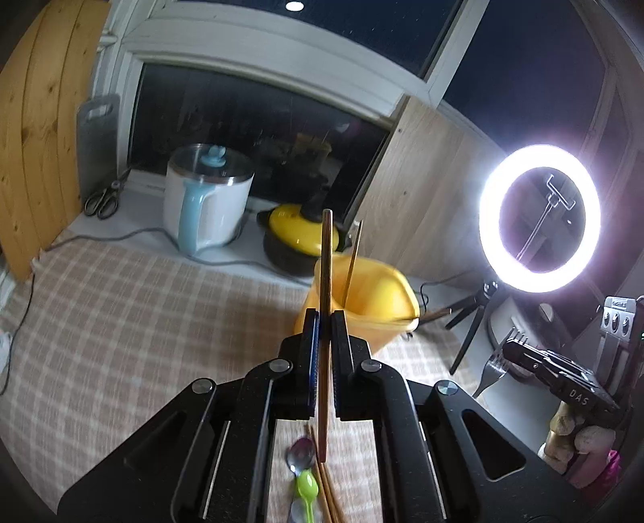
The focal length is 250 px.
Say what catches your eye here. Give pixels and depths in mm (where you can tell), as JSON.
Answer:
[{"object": "ring light", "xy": [541, 219]}, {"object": "fork", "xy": [492, 368]}, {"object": "long wooden chopstick", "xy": [327, 261]}, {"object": "green spoon", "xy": [308, 485]}, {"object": "metal spoon", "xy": [302, 455], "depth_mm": 225}, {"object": "white-and-blue kettle", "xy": [205, 208], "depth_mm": 362}]

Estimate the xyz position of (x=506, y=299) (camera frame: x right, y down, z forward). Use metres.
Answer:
(0.536, 0.134, 0.572)

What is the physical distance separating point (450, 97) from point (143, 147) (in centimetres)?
78.3

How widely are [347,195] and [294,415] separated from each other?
61.5 cm

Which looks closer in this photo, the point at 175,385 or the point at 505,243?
the point at 175,385

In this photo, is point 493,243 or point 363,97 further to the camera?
point 363,97

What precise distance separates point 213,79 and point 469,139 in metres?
0.613

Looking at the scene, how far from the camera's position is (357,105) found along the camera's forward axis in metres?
0.434

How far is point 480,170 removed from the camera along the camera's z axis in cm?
53.2

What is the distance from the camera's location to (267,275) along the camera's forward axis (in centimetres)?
45.6

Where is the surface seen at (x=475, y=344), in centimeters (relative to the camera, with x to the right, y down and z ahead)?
(41.6, 24.5, 55.1)

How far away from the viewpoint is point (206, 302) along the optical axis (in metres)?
0.354

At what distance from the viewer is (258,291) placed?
419 millimetres

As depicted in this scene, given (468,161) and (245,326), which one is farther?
(468,161)

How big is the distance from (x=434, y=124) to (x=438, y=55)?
0.191 meters

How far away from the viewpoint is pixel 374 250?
1.952ft

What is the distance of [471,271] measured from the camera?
724 millimetres

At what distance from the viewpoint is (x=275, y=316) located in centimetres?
39.1
